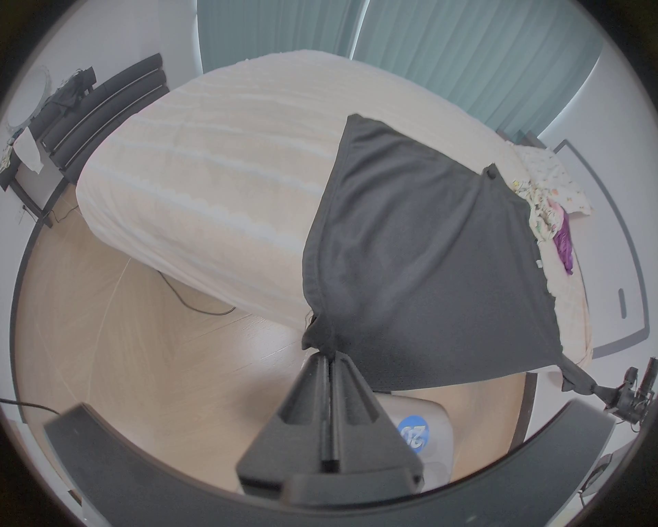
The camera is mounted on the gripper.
Point x=415, y=270 lies at roughly 18.9 centimeters from the camera.
The nearer to the camera, of point x=195, y=291 and point x=304, y=271, is point x=304, y=271.
From the lens, point x=238, y=167 is about 19.9 centimeters away.
In camera coordinates, point x=270, y=363 has a depth of 49.3 centimeters.
